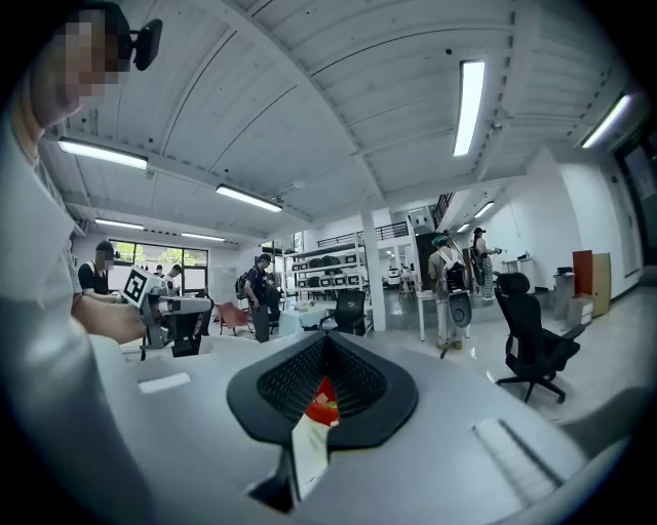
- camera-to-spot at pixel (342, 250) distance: 350 centimeters.
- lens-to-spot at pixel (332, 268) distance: 328 centimeters.
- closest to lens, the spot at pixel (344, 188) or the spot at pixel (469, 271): The spot at pixel (344, 188).
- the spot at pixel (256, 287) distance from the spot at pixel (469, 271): 543 centimeters.
